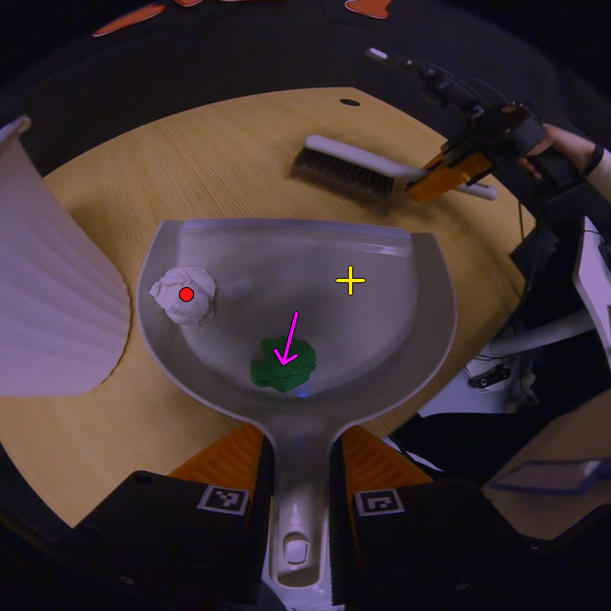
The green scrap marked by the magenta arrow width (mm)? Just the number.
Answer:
36
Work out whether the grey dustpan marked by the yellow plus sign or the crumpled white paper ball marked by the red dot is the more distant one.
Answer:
grey dustpan
